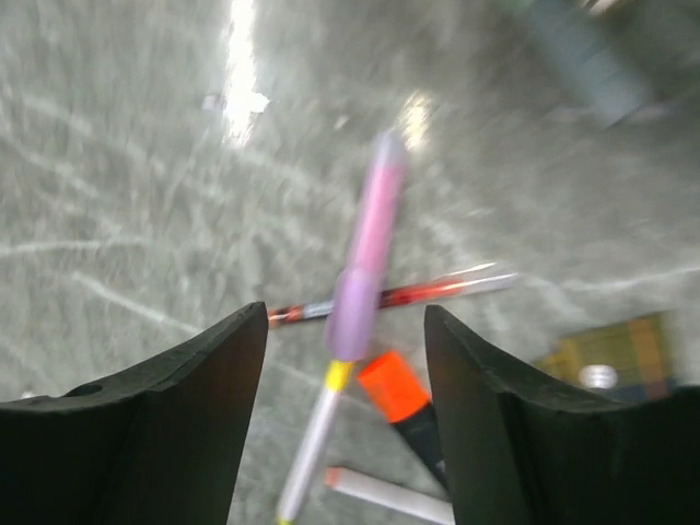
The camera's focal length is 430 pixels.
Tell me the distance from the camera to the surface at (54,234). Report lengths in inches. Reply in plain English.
Depth: 9.5 in.
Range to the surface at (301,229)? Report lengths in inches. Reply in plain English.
I'd estimate 9.3 in.
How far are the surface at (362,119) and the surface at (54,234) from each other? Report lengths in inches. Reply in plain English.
Roughly 7.3 in.
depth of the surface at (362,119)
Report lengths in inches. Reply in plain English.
About 9.0 in from the camera.
